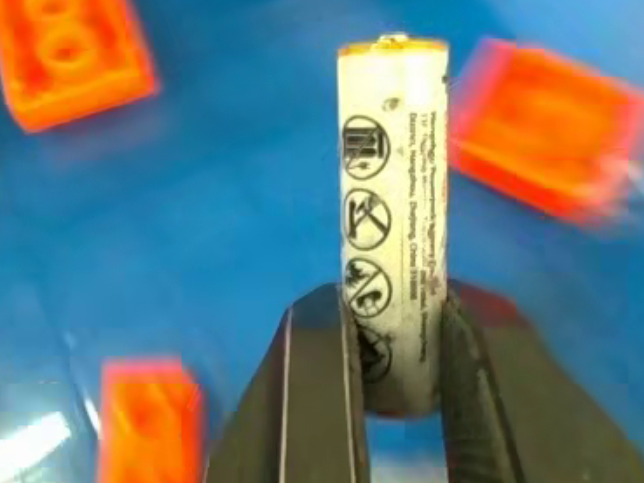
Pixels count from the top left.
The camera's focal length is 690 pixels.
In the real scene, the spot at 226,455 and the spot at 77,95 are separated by 12.8cm, point to point.
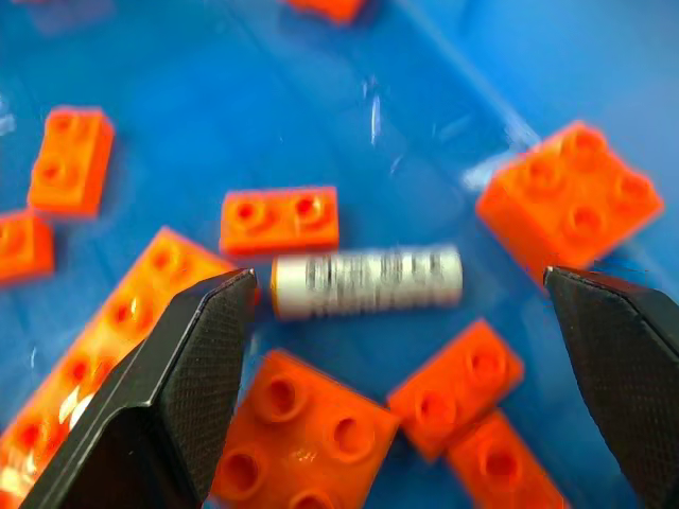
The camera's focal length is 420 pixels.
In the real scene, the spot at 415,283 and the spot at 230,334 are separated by 5.0cm, point to point.
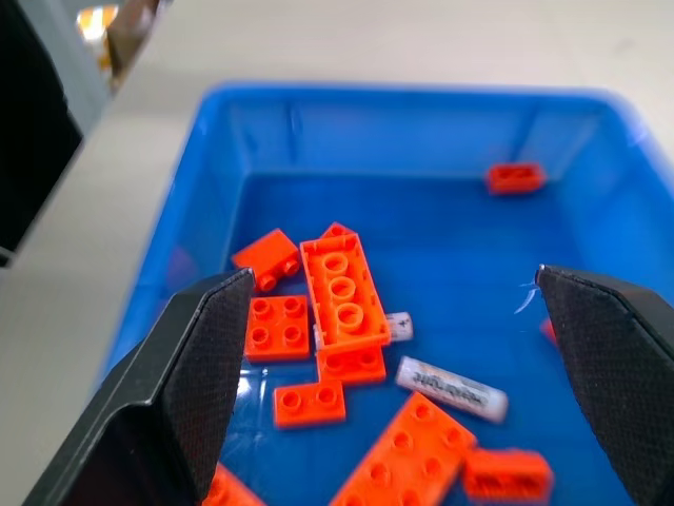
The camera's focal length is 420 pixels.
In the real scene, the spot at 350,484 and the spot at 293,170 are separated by 18.2cm, point to point.
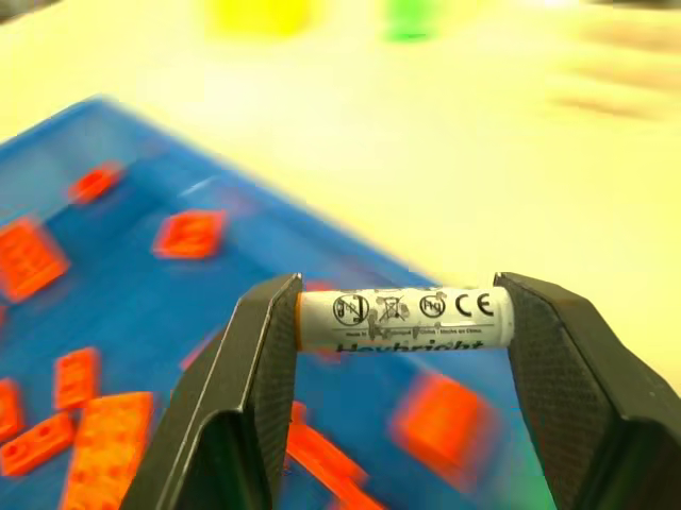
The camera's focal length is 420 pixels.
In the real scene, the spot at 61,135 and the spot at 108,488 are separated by 23.9cm, point to point.
